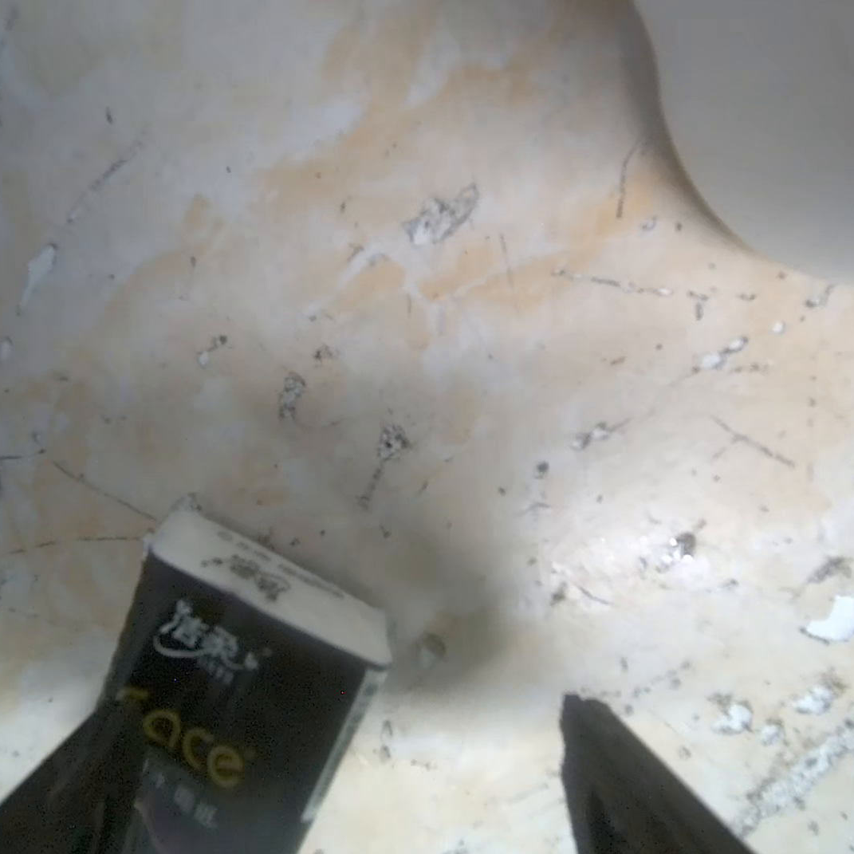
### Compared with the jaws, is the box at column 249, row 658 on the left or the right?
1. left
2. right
1.

